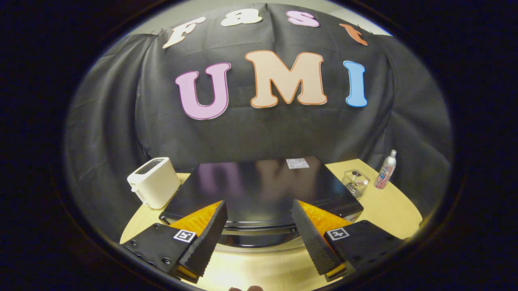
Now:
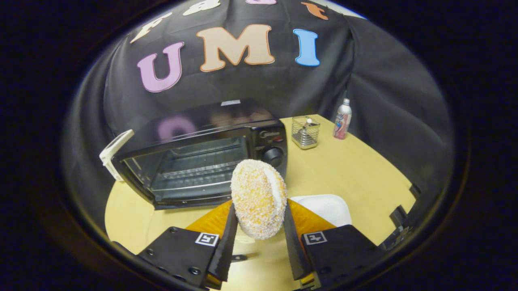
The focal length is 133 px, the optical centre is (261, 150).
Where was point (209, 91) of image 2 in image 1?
[258, 129]
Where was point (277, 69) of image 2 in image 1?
[328, 111]
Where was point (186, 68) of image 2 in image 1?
[234, 98]
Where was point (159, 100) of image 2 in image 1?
[200, 129]
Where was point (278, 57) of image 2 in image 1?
[330, 96]
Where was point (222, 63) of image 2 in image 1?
[275, 99]
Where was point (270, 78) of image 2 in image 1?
[321, 120]
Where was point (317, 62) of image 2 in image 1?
[365, 102]
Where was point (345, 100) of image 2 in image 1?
[392, 151]
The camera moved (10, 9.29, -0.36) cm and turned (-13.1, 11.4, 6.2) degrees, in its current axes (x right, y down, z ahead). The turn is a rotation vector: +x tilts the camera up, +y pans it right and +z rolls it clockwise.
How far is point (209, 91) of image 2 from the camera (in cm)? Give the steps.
Same point in image 1: (258, 129)
Lens distortion: too large to triangulate
Estimated depth ≈ 52.2 cm
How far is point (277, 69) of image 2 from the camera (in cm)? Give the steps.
Same point in image 1: (328, 111)
Lens distortion: too large to triangulate
Estimated depth ≈ 52.3 cm
